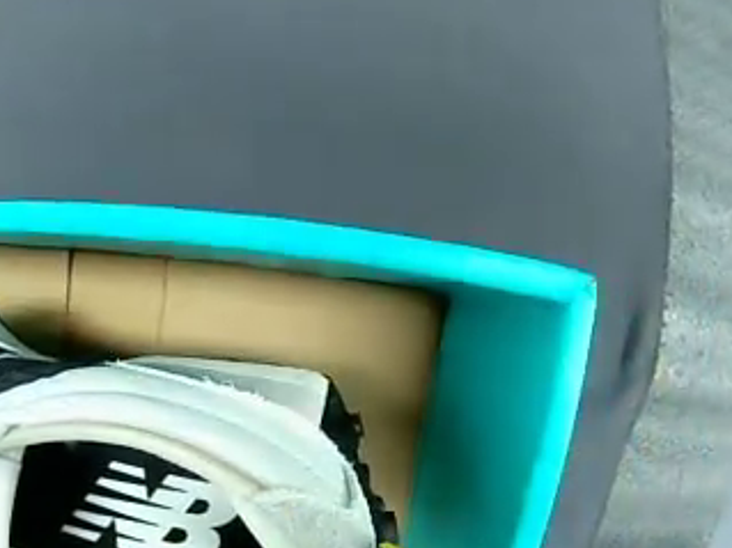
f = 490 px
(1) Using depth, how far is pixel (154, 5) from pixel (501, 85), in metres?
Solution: Estimated: 0.213 metres.
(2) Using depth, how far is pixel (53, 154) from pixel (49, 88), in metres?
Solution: Estimated: 0.049 metres.
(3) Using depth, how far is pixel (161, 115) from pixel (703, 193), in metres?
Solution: Estimated: 0.339 metres.
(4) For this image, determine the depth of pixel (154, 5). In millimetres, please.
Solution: 249 millimetres from the camera.
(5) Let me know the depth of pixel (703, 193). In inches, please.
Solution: About 10.5 inches from the camera.
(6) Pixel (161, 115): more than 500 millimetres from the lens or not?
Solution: no
